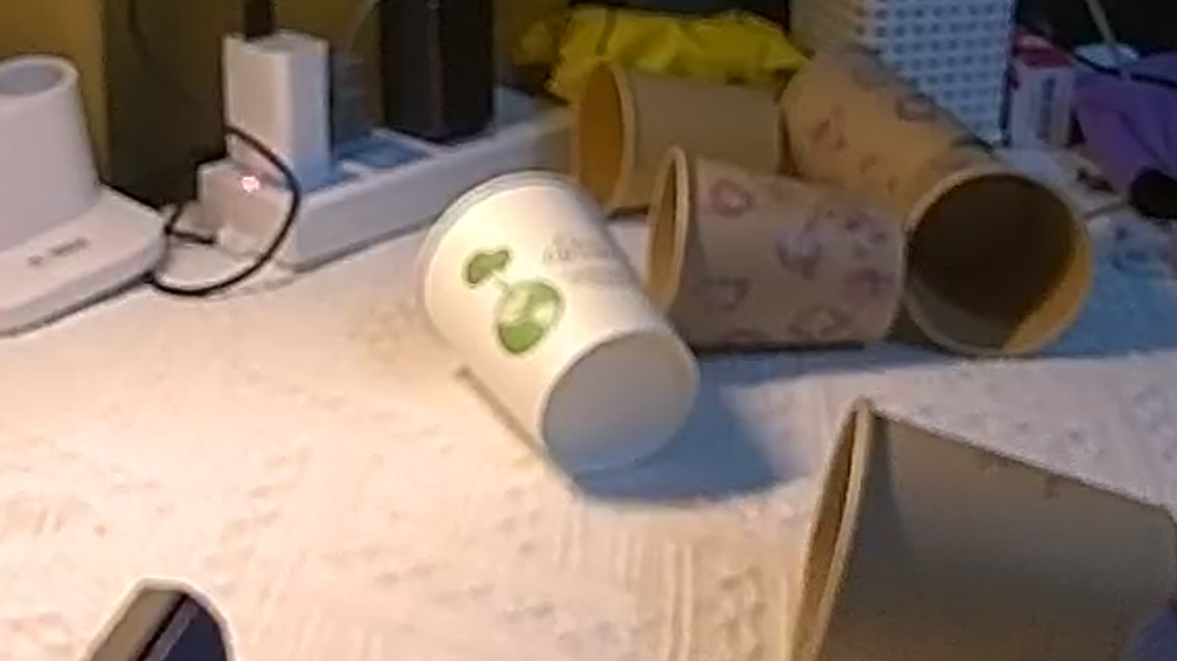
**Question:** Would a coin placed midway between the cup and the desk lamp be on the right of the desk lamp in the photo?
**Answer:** yes

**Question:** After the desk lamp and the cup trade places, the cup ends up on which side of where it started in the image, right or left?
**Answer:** left

